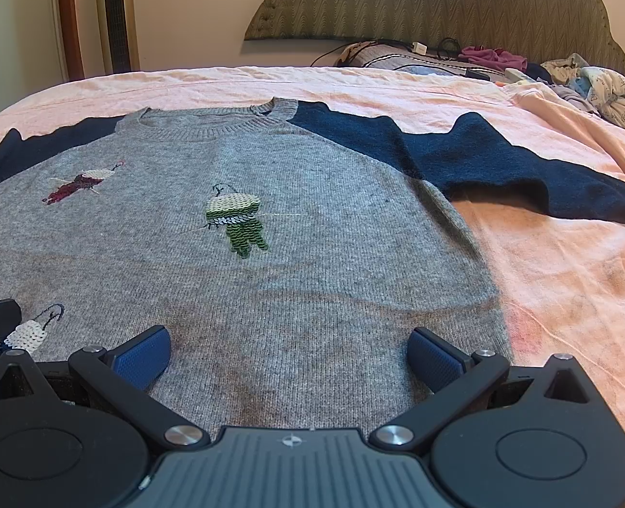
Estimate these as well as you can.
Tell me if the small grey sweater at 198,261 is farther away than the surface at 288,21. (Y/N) N
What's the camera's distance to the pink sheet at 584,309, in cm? 15 cm
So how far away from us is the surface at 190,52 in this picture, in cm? 117 cm
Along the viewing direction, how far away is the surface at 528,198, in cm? 24 cm
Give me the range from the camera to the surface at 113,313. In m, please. 0.14 m
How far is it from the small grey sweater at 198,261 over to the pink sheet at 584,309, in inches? 8 in
